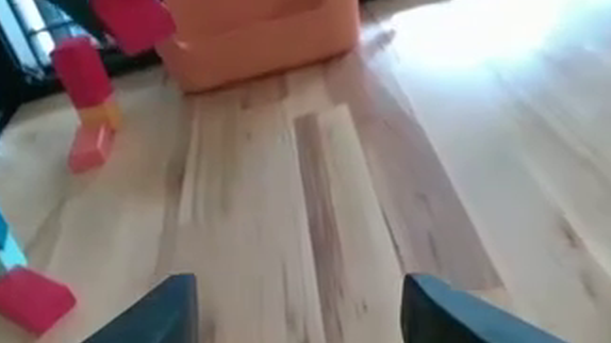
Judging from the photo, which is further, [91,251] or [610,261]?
[91,251]

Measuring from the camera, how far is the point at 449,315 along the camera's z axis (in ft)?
0.287

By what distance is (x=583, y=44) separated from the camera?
0.480m

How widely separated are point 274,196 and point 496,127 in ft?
0.500

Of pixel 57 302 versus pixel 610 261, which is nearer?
pixel 610 261

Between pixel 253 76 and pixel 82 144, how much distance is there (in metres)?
0.168

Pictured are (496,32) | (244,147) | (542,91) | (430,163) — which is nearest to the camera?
(430,163)

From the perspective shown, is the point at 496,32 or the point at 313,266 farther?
the point at 496,32

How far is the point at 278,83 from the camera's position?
22.16 inches

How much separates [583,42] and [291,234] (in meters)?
0.278

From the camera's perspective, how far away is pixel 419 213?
0.358 m

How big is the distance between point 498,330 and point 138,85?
61.7 cm

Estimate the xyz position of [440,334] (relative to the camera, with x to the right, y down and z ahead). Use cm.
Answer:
(1.9, 2.4, 9.0)

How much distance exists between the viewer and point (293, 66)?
567 millimetres

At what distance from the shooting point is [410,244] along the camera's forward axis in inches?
13.32

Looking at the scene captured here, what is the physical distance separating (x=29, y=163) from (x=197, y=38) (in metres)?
0.222

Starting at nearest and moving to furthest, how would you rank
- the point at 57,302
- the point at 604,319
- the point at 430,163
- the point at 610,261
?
the point at 604,319, the point at 610,261, the point at 57,302, the point at 430,163

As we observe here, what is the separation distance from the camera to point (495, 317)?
8.8cm

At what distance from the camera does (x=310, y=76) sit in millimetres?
556

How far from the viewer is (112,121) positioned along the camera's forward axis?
56.4 centimetres

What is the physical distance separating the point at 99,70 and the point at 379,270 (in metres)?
0.350

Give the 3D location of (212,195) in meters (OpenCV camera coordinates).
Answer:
(-0.067, 0.017, 0.431)

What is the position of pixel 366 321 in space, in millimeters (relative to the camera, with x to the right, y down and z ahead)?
(29, 73, 299)
